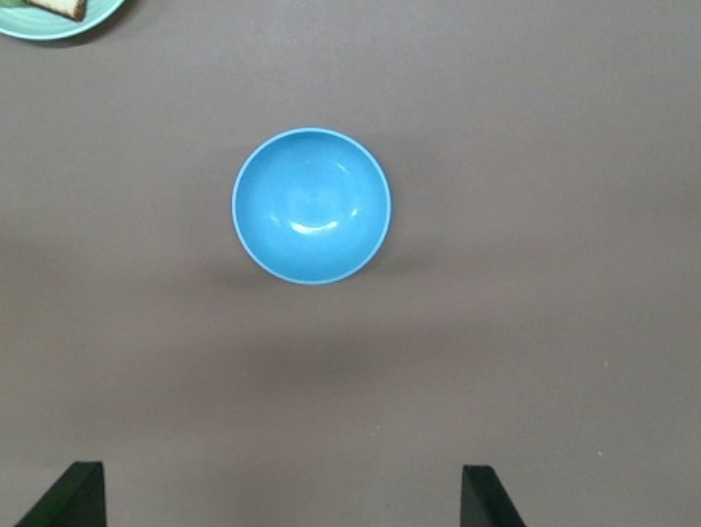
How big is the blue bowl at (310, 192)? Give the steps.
Actual size ≈ 13.5 cm
Edge pixels: (232, 205), (390, 205)
Size in pixels = 390 - 232 = 158 px
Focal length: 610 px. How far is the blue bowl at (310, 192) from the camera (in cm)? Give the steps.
Distance from the camera = focal length * actual size / size in pixels = 610 * 13.5 / 158 = 52.1 cm
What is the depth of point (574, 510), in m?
0.63
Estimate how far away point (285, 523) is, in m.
0.64
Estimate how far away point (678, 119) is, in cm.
54.5
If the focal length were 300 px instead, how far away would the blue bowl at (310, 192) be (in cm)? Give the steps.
Distance from the camera = focal length * actual size / size in pixels = 300 * 13.5 / 158 = 25.6 cm
